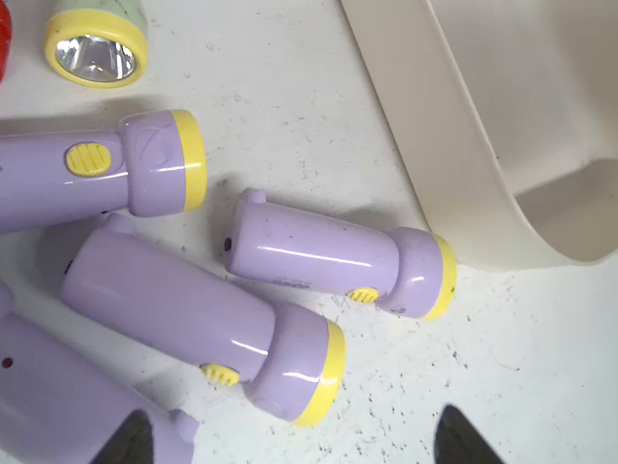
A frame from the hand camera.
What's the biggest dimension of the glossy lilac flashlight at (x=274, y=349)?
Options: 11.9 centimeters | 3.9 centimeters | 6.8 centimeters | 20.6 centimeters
11.9 centimeters
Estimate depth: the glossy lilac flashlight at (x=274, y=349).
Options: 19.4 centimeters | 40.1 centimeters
19.4 centimeters
